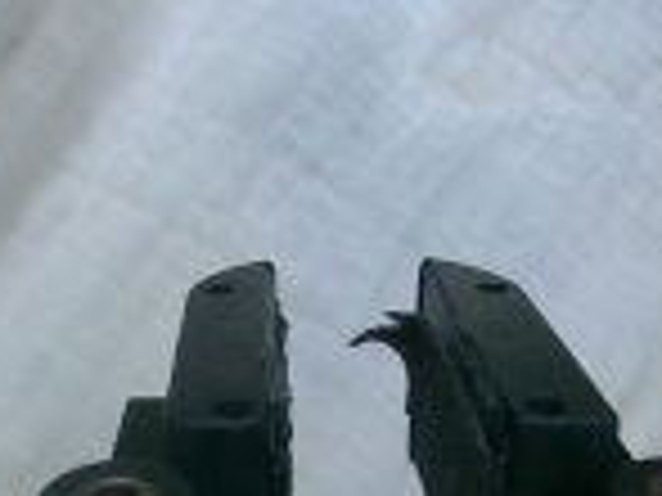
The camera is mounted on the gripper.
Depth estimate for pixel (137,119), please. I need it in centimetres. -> That's 19.5 centimetres.
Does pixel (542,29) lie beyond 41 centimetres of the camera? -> no
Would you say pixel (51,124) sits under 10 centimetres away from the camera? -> no
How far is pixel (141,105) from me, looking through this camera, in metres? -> 0.197 metres or so.
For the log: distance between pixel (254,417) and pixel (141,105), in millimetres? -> The distance is about 129 millimetres.
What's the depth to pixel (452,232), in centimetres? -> Somewhere near 19.4 centimetres.
